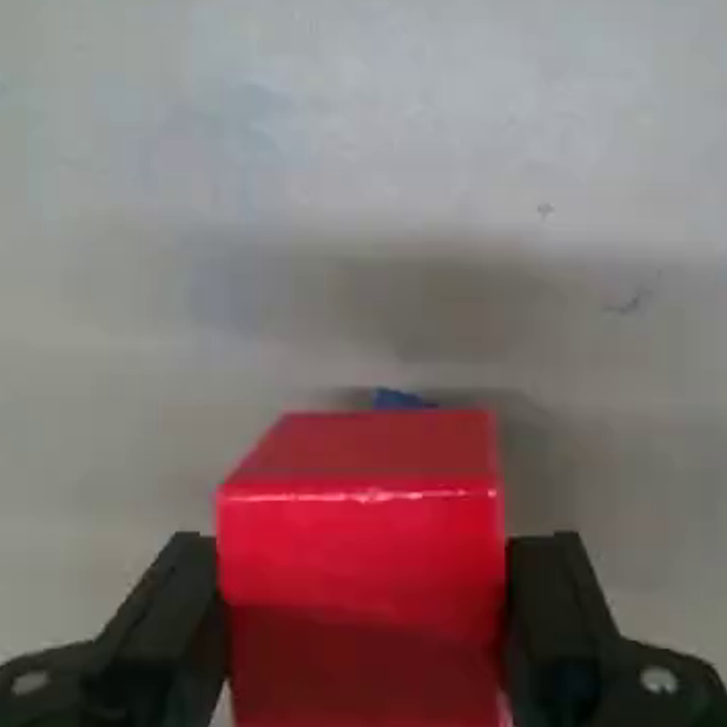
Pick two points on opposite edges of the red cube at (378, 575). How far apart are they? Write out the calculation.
Real size: about 4.6 cm
Edge pixels: (219, 578), (504, 573)
Size in the image = sqrt((504 - 219)^2 + (578 - 573)^2) = 285 px
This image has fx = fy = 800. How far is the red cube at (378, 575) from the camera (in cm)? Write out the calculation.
Distance from the camera = focal length * real size / size in the image = 800 * 4.6 / 285 = 12.9 cm
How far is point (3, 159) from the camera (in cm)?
23.1
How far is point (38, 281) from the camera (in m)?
0.236
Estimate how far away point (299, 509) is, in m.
0.127
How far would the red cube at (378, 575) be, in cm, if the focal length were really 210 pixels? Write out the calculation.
Distance from the camera = focal length * real size / size in the image = 210 * 4.6 / 285 = 3.4 cm
